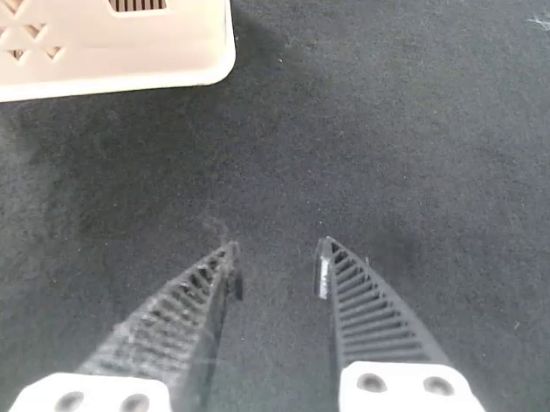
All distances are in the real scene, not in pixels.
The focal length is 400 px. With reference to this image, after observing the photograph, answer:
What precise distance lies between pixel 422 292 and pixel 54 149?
19.8cm

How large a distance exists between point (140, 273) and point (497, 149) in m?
0.20

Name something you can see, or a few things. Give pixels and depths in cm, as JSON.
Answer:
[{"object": "black table", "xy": [389, 128], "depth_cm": 21.7}]

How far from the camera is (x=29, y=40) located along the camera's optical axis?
0.589ft

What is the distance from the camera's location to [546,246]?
20.2cm

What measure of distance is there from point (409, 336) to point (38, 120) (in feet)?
0.68

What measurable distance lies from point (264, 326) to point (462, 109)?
0.16m

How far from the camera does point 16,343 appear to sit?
17.6cm

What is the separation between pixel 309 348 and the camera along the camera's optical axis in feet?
0.60

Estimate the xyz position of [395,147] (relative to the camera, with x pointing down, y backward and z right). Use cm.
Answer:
(-3.1, -21.4, 6.5)

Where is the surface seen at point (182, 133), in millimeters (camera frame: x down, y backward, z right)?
(-39, -210, -50)

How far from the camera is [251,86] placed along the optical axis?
0.22 metres

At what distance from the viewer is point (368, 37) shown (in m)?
0.23

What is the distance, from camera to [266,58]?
0.23 meters

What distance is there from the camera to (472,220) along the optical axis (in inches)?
8.03
